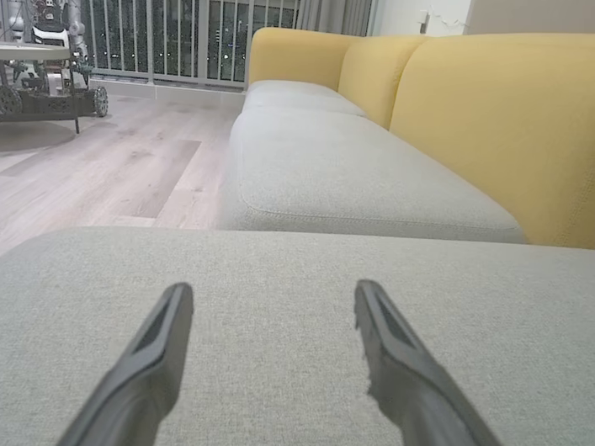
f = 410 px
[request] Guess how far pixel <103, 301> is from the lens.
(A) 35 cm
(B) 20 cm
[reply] A
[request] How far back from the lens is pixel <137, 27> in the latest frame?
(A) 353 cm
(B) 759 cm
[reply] A
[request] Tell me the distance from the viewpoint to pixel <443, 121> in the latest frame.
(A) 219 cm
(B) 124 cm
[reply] B
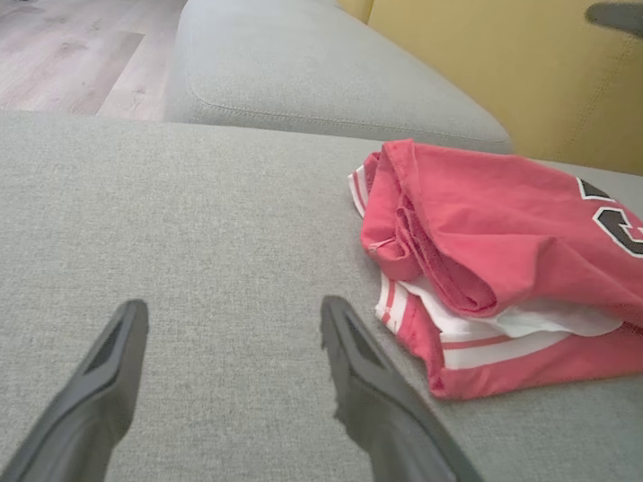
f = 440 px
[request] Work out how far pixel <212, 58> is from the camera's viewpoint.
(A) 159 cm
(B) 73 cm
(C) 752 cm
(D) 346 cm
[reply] B
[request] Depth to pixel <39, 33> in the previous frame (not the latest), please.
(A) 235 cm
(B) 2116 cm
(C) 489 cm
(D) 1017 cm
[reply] A
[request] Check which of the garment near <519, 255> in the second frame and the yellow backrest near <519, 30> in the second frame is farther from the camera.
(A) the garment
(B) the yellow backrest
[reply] B
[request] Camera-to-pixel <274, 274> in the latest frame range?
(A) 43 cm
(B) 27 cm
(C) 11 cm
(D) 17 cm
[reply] B
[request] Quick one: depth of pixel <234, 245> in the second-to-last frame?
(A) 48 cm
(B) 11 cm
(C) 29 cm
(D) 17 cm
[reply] A
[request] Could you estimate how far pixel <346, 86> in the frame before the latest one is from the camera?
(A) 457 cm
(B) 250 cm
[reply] B
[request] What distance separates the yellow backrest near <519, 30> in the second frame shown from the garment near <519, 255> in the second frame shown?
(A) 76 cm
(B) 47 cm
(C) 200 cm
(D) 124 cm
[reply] A
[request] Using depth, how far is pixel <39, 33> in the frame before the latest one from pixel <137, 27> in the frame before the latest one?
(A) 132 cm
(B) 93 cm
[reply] A
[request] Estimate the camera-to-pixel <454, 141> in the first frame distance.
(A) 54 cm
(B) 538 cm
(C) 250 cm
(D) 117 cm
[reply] D
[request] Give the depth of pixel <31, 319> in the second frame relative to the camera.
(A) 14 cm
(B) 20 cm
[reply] B
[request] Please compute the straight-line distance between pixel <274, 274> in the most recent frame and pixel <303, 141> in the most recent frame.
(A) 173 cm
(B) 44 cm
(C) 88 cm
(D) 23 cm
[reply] D
